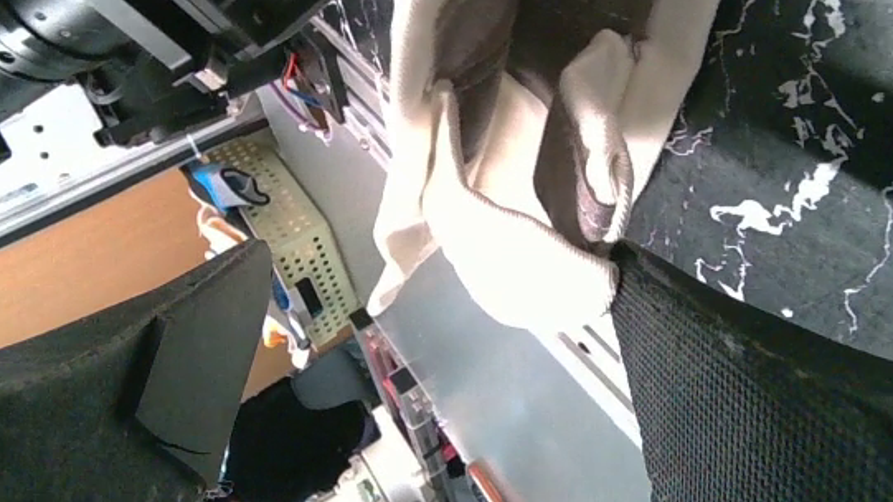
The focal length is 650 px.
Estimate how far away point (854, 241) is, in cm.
14.6
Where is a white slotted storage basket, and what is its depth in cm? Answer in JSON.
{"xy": [301, 240], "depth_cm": 79.3}
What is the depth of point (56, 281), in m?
1.046
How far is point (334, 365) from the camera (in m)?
2.701
